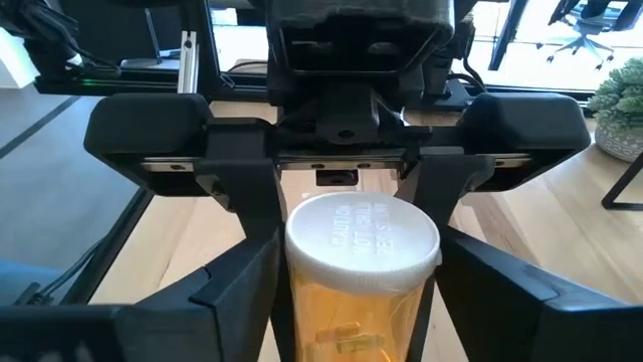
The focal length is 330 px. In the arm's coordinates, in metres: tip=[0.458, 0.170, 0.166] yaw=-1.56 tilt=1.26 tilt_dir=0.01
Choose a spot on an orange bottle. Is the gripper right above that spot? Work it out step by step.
Orange bottle: pixel (357, 287)
Spot straight below the gripper: (358, 236)
Gap right in the image: about -0.003 m
Gap up in the image: about -0.026 m
Image right, in the arm's axes = (cos(yaw), sin(yaw)) = (cos(-1.56), sin(-1.56)) = (0.011, -1.000)
Image up, in the arm's axes = (-sin(yaw), cos(yaw)) = (1.000, 0.011)
Move = gap right * image right + gap up * image up = -0.003 * (0.011, -1.000) + (-0.026) * (1.000, 0.011) = (-0.026, 0.003) m
New position = tip + move = (0.458, 0.170) + (-0.026, 0.003) = (0.432, 0.173) m
Length of the move = sqrt((-0.026)^2 + 0.003^2) = 0.026 m
Lined up (within 0.02 m)? 0.026 >= 0.02, so no
